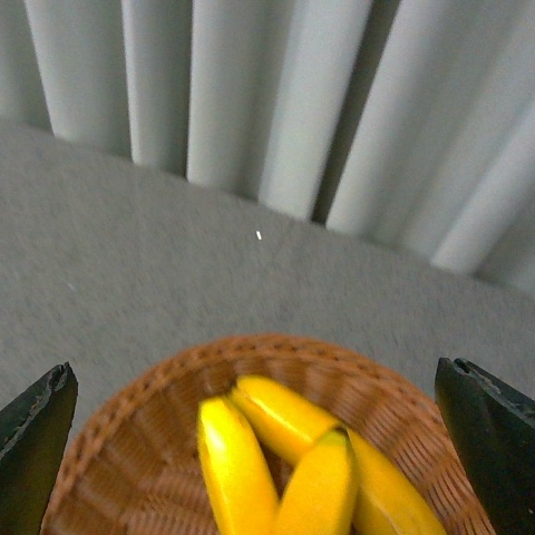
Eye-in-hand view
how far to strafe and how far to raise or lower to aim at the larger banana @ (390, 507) 96 mm right, 170 mm down.
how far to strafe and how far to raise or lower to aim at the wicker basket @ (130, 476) 56 mm left, 179 mm down.
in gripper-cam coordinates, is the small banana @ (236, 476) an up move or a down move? Down.
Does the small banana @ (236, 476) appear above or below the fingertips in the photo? Below.
